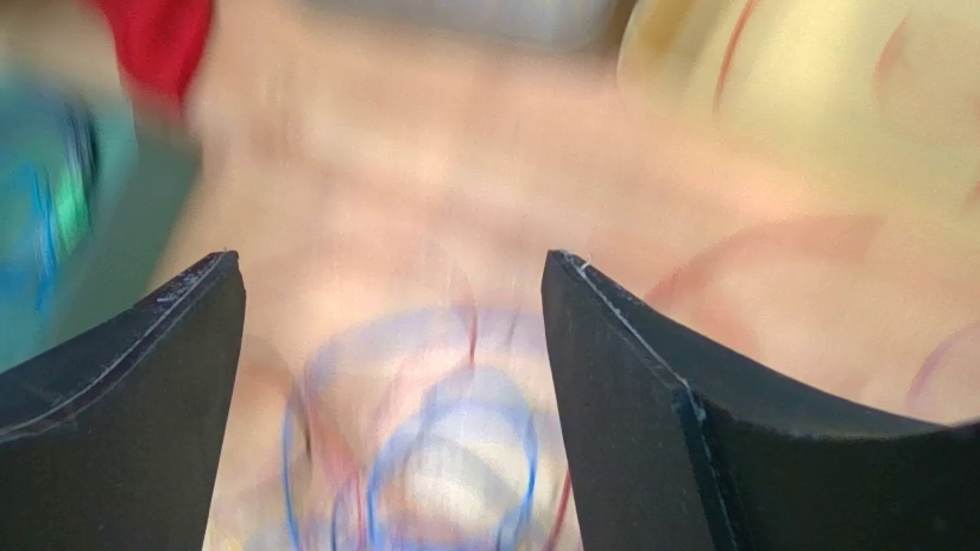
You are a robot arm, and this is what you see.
Ignoring sideways offset, the grey tray at 530,6 is ahead of the fingertips along the tool axis by 17 cm.
The yellow tray at 901,8 lies ahead of the gripper tips, along the gripper axis, by 16 cm.
The left-right offset of the yellow tray at 901,8 with respect to the end effector is 20 cm to the right.
